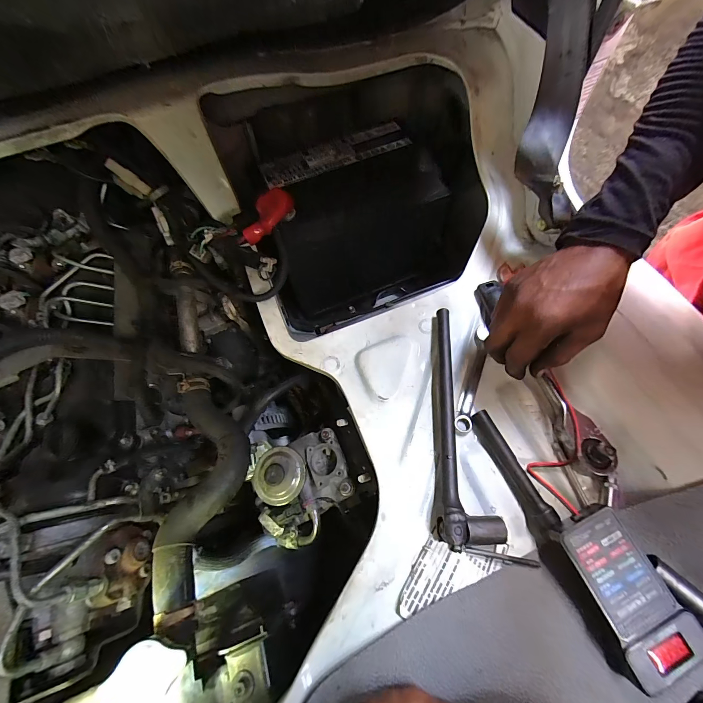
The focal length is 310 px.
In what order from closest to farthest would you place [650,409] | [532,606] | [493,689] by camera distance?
1. [493,689]
2. [532,606]
3. [650,409]

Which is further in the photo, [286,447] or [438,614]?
[286,447]

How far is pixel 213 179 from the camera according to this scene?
40.3cm

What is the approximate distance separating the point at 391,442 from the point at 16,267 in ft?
2.085

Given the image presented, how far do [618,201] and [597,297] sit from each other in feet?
0.287

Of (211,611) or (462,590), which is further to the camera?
(211,611)

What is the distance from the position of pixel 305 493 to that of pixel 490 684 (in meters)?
0.230

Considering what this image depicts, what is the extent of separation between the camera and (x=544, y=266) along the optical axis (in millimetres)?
281

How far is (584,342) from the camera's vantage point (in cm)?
27.8

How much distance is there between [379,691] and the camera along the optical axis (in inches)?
9.49

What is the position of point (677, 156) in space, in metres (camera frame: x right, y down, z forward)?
(0.255, -0.152, 0.240)

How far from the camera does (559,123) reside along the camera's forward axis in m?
0.319

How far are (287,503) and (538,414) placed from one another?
0.299 m

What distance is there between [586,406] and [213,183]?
1.721 ft

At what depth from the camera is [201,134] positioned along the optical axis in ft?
1.205

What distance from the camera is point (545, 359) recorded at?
0.961 ft

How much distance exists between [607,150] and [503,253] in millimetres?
881

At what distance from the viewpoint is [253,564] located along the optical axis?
1.273 feet

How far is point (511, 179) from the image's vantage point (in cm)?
43.3

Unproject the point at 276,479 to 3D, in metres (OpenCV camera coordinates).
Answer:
(-0.087, 0.147, 0.352)

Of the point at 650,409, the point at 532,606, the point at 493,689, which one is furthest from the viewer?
the point at 650,409

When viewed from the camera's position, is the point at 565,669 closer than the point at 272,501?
Yes

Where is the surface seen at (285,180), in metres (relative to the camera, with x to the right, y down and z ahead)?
(-0.096, -0.246, 0.442)
